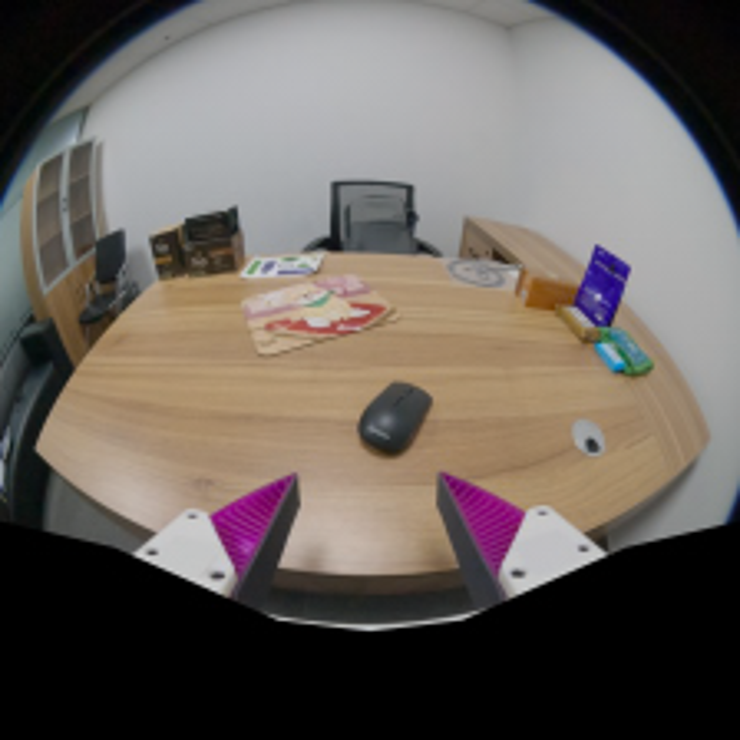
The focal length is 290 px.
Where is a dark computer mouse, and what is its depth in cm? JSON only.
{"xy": [391, 421], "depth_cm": 30.6}
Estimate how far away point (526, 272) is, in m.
0.566
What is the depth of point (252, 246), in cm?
174.7
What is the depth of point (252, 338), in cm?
44.8
